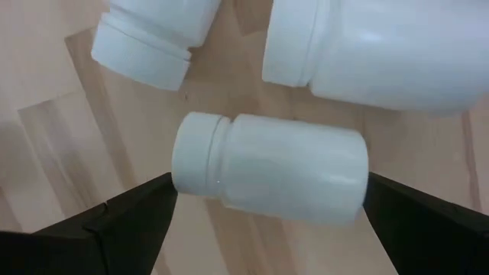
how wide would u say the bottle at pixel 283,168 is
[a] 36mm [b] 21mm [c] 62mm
[a] 36mm

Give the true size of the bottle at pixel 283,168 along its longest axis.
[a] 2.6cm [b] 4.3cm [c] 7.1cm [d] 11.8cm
[c] 7.1cm

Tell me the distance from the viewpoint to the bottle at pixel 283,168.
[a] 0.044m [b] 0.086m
[b] 0.086m

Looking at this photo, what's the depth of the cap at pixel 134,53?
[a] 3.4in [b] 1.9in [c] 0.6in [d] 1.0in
[a] 3.4in

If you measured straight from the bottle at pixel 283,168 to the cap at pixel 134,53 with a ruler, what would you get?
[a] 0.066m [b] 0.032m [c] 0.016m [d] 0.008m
[a] 0.066m

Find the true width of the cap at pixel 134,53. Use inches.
0.7in

